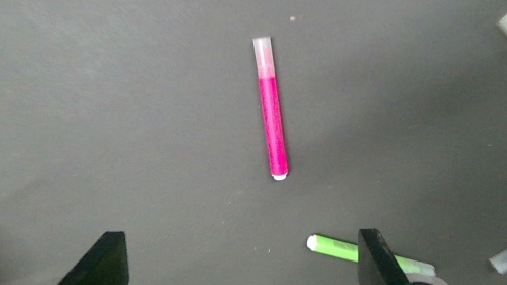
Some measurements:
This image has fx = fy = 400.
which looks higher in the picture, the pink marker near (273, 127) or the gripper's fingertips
the pink marker near (273, 127)

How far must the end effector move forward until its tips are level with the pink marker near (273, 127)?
202 millimetres

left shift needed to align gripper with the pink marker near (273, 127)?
no

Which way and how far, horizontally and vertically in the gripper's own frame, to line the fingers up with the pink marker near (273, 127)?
right 14 millimetres; up 26 millimetres

